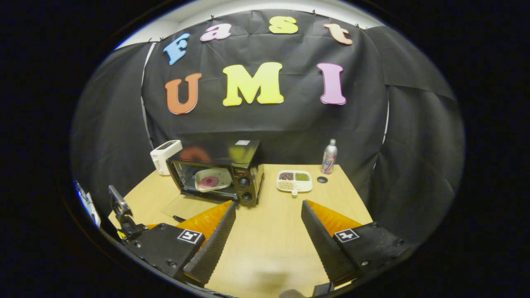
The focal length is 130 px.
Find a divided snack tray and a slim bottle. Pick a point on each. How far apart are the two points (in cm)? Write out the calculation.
Divided snack tray: at (287, 184), depth ≈ 55.6 cm
Slim bottle: at (330, 152), depth ≈ 59.5 cm
Gap in the image plane ≈ 26.7 cm
Depth gap = 59.5 − 55.6 = 3.9 cm
Straight-line distance = √(gap in the image plane² + depth gap²) = √(26.7² + 3.9²) = 27.0 cm
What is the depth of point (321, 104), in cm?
69.0
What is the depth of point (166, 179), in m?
0.612
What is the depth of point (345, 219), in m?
0.086
